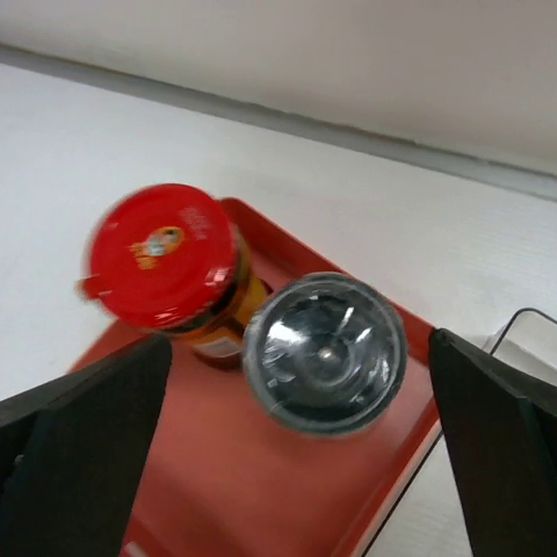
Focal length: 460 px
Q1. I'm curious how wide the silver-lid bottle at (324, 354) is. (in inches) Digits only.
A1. 2.4

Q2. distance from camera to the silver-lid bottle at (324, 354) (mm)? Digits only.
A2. 176

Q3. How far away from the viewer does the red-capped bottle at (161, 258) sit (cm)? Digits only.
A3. 18.9

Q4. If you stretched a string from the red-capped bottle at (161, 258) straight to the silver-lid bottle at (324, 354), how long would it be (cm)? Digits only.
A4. 7.8

